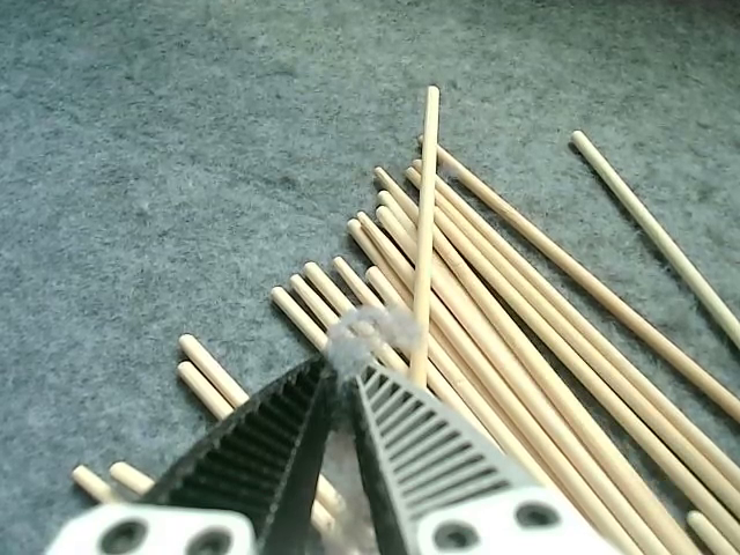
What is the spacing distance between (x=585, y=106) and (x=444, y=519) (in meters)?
0.229

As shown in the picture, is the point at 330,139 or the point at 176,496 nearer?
the point at 176,496

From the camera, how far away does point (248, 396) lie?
0.177 meters

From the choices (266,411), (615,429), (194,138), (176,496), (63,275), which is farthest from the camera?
(194,138)

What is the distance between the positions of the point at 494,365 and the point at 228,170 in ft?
0.448

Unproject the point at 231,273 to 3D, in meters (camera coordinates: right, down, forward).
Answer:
(-0.053, -0.002, 0.200)

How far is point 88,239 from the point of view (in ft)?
0.676

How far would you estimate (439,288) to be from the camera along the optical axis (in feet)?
0.623

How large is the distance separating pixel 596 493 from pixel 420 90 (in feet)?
0.608

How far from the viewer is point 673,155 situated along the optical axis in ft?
0.769

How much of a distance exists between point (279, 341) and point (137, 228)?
0.077m

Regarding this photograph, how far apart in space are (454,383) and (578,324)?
0.051 meters

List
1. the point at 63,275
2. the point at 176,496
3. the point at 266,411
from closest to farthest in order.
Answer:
the point at 176,496 → the point at 266,411 → the point at 63,275

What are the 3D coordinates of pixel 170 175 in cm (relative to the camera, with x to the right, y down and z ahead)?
(-8.5, -4.4, 22.3)

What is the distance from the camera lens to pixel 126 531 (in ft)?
0.234

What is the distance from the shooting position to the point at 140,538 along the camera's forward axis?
0.070 metres

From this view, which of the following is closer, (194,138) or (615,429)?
(615,429)

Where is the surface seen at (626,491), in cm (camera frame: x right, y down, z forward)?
(7.8, 6.5, 15.8)

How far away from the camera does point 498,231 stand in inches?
8.31

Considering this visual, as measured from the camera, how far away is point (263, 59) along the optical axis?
0.260m

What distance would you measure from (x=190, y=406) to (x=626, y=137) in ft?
0.711

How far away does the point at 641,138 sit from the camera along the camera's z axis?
239 mm

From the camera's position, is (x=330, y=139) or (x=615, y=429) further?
(x=330, y=139)
